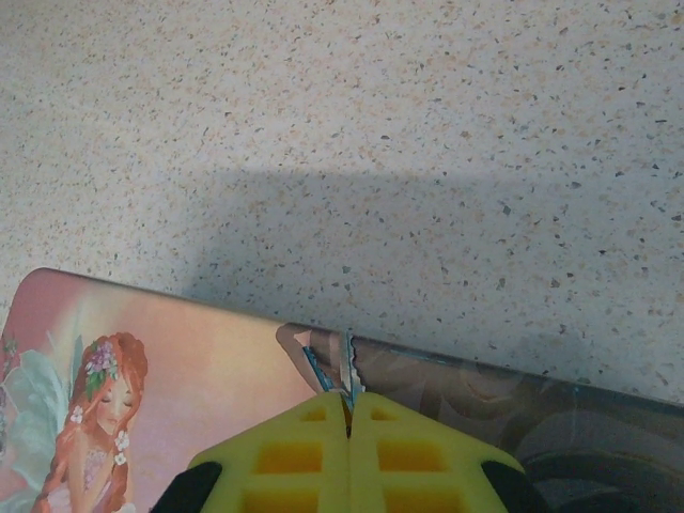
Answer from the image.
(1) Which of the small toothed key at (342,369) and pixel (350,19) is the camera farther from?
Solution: Pixel (350,19)
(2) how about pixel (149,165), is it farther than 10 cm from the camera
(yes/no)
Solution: Yes
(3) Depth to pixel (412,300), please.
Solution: ~18.9 cm
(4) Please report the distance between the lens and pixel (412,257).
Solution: ~19.4 cm
